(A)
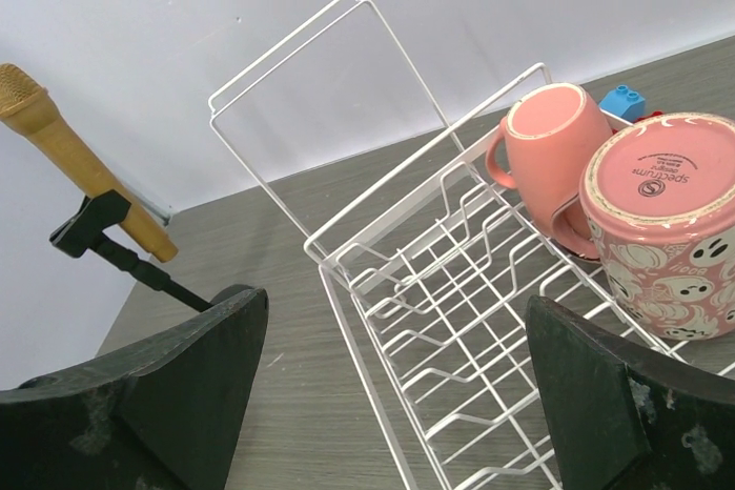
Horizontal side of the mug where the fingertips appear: left
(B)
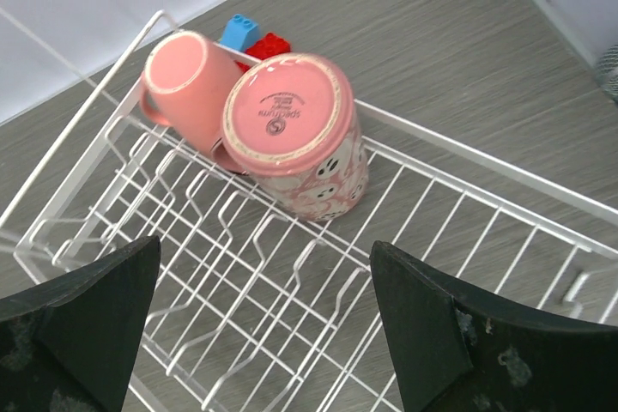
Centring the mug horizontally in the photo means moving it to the right.
